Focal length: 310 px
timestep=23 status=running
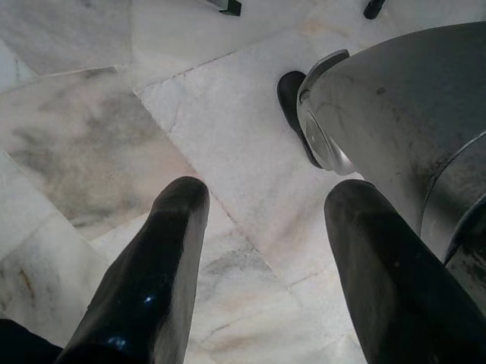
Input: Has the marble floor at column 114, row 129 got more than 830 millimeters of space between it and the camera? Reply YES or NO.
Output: NO
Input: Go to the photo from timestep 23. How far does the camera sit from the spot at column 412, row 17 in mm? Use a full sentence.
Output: The camera is separated from the spot at column 412, row 17 by 514 millimeters.
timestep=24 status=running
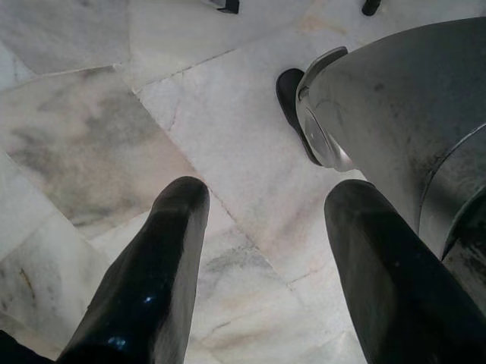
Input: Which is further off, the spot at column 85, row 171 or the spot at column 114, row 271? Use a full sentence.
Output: Depth comparison of the spot at column 85, row 171 and the spot at column 114, row 271: the farther is the spot at column 85, row 171.
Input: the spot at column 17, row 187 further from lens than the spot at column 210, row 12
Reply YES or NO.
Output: YES
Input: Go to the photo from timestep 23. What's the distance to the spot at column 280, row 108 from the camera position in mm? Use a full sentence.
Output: By my estimate, the spot at column 280, row 108 is 564 millimeters from the camera.
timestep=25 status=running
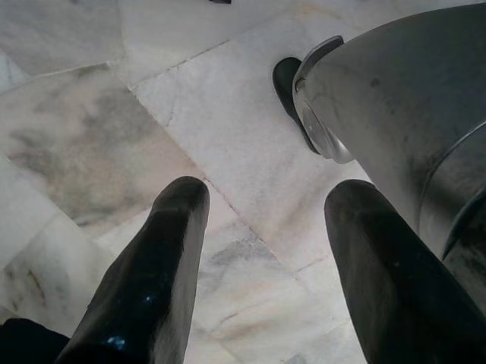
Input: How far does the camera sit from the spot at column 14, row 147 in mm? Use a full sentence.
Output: The estimated depth of the spot at column 14, row 147 from the camera is 601 millimeters.
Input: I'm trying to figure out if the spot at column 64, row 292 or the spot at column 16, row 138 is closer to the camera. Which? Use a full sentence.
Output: Measured from the camera, the closer of the spot at column 64, row 292 and the spot at column 16, row 138 is the spot at column 16, row 138.
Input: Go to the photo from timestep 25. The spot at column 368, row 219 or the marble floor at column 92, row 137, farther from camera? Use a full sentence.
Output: Out of the spot at column 368, row 219 and the marble floor at column 92, row 137, the one further from the camera is the marble floor at column 92, row 137.
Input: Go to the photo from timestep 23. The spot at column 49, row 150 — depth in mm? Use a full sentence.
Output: Seen from the camera, the spot at column 49, row 150 lies at a depth of 595 millimeters.
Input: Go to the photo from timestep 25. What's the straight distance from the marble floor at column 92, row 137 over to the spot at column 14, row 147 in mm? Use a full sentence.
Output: The distance from the marble floor at column 92, row 137 to the spot at column 14, row 147 is 164 millimeters.
